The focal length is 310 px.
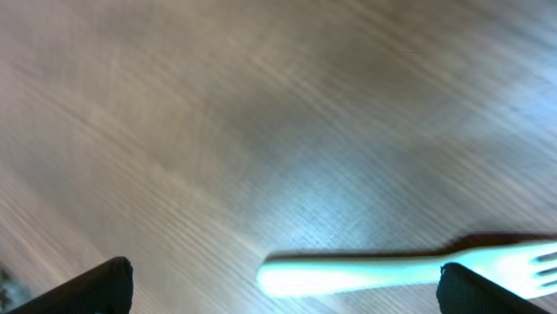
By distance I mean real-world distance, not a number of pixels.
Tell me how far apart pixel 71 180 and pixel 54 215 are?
0.053 m

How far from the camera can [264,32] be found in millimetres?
152

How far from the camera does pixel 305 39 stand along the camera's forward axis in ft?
0.473

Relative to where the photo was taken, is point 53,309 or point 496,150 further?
point 496,150

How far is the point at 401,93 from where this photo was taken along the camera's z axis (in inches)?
5.23

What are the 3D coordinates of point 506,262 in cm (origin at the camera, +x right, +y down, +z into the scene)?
(10.1, 4.6, 13.2)

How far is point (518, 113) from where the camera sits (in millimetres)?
117

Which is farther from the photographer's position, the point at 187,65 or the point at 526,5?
the point at 187,65

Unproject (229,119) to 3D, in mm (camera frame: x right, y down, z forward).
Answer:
(-27, -20, 174)

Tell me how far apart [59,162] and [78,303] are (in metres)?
0.225

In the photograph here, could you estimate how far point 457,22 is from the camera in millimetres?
118

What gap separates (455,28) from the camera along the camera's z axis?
0.388 ft

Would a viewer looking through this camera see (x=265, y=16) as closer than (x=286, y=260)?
Yes

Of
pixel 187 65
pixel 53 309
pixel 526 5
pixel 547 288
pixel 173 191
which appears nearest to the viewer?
pixel 53 309

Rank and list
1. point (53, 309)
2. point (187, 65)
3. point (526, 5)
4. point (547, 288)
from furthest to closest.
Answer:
point (187, 65), point (547, 288), point (526, 5), point (53, 309)

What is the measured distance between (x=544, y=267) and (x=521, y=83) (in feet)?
0.258

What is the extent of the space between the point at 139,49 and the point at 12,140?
6.96 inches

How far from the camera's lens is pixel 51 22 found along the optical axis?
212mm

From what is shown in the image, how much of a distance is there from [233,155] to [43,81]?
0.165 m

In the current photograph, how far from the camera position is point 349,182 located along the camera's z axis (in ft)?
0.504

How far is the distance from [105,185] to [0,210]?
0.173 metres

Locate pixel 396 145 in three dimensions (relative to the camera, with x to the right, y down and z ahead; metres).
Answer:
(0.054, -0.005, 0.140)

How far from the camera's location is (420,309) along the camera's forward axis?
0.156 m
